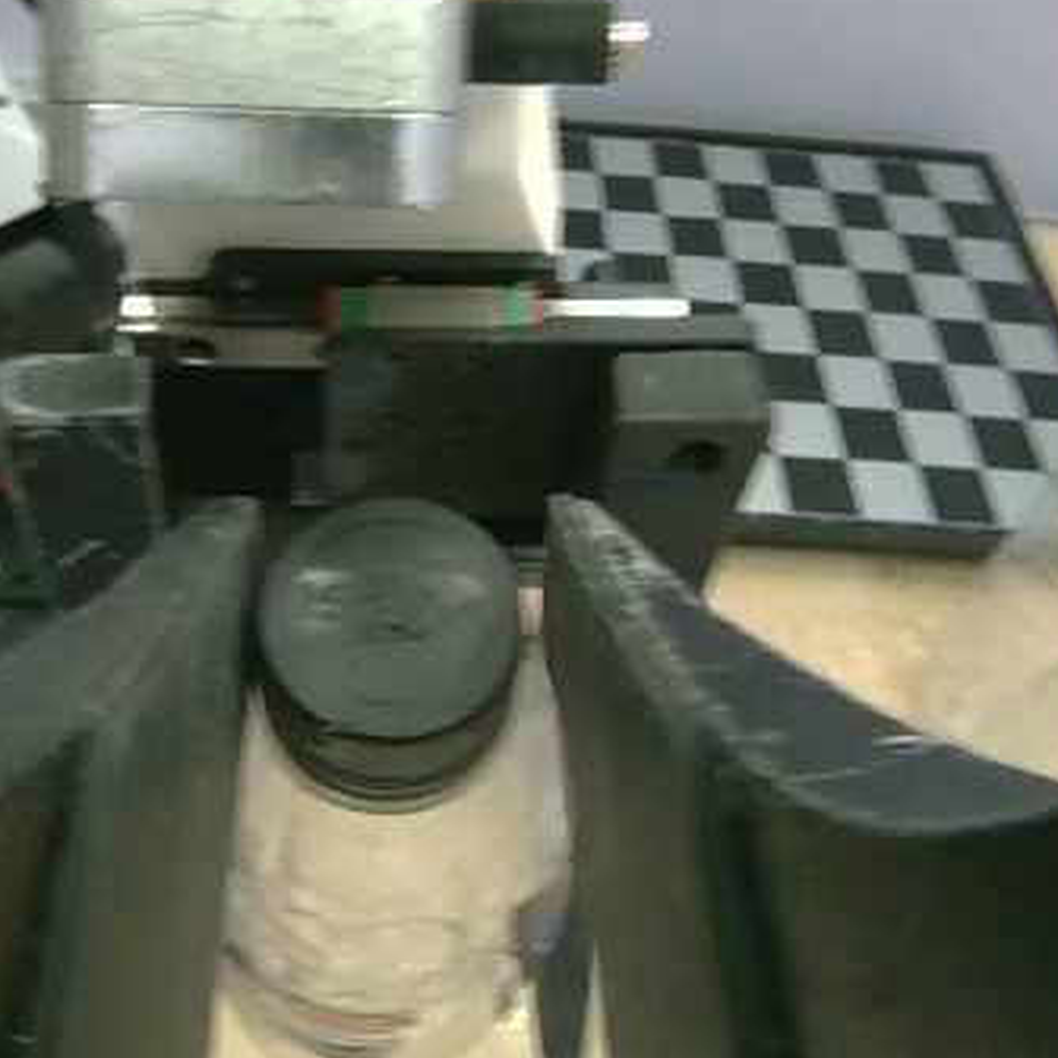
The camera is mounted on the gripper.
> If this photo were flipped left-to-right, on which side would the chessboard at (930, 374) appear, left or right?
A) left B) right
A
> Trimming the image from the top edge downward, which of the black cap at (386, 617) or the bottle at (396, 907) stays visible longer?
A) the bottle B) the black cap
A
> If someone blew on the chessboard at (930, 374) from the side facing the middle of the photo, which way would it drift in the image, left or right?
A) left B) right
B
